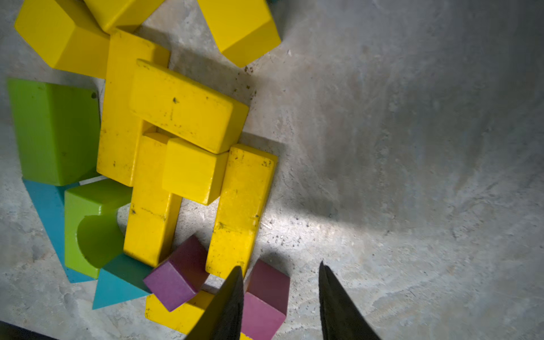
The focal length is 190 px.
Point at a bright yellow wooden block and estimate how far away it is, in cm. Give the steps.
Position in the image: (180, 105)
Opposite edges: (172, 133), (196, 82)
Apparent size = sqrt((196 - 172)**2 + (133 - 82)**2) = 56 px
Actual size ~ 3.0 cm
Distance from the camera = focal length * actual size / apparent size = 190 * 3.0 / 56 = 10.2 cm
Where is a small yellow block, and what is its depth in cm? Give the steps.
Position in the image: (252, 164)
Opposite edges: (221, 277), (255, 149)
Apparent size = sqrt((255 - 221)**2 + (277 - 149)**2) = 132 px
Actual size ~ 9.1 cm
Distance from the camera = focal length * actual size / apparent size = 190 * 9.1 / 132 = 13.1 cm
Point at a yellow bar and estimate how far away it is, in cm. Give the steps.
Position in the image: (153, 211)
Opposite edges: (146, 263), (165, 135)
Apparent size = sqrt((165 - 146)**2 + (263 - 135)**2) = 129 px
Actual size ~ 9.2 cm
Distance from the camera = focal length * actual size / apparent size = 190 * 9.2 / 129 = 13.6 cm
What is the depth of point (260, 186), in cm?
12.3
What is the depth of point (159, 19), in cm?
12.4
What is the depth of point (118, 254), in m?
0.150
